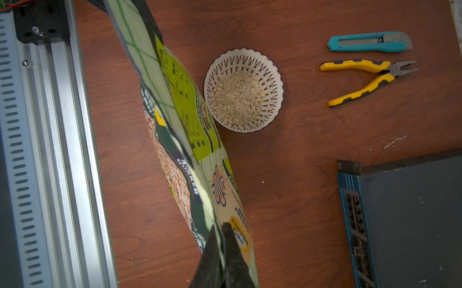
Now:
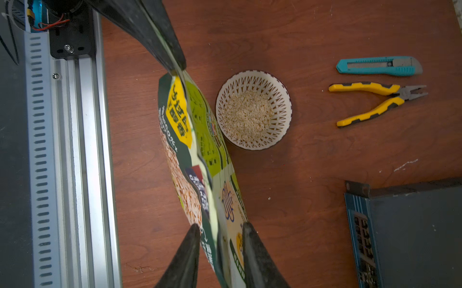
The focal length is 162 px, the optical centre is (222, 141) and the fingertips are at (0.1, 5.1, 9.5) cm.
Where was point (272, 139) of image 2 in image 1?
[263, 121]
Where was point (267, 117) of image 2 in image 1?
[258, 98]
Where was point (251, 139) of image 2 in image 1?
[242, 123]
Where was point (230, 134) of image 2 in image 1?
[221, 118]
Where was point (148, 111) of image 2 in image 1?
[132, 98]
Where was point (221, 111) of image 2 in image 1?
[210, 93]
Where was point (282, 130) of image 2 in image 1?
[273, 111]
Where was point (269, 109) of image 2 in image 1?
[260, 90]
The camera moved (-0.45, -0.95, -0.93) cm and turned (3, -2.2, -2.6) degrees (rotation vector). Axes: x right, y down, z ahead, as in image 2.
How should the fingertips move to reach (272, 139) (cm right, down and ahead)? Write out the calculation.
Same point in image 1: (263, 121)
Lens distortion: small
With the camera's turn undone = (263, 121) rotated by (-3, 2.2, 2.6) degrees = (270, 131)
Disparity in y = 131 - 139 = -8 px, too small to triangulate
Estimated depth ≈ 25.0 cm
Right of the camera = (x - centre x) * depth / focal length = (272 - 222) * 25.0 / 162 = 7.7 cm
Down from the camera = (y - centre y) * depth / focal length = (139 - 141) * 25.0 / 162 = -0.3 cm
From the fingertips = (right, down, depth) - fingertips = (7.7, -0.3, 25.0) - (0.1, 5.1, 9.5) = (7.6, -5.4, 15.5) cm
Between the fingers? no
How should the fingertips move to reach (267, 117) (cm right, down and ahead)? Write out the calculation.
Same point in image 1: (258, 98)
Lens distortion: small
With the camera's turn undone = (258, 98) rotated by (-3, 2.2, 2.6) degrees = (266, 108)
Disparity in y = 108 - 117 = -9 px, too small to triangulate
Estimated depth ≈ 27.0 cm
Right of the camera ≈ 7.4 cm
Down from the camera ≈ -3.8 cm
From the fingertips = (right, down, depth) - fingertips = (7.4, -3.8, 27.0) - (0.1, 5.1, 9.5) = (7.3, -8.9, 17.5) cm
Between the fingers? no
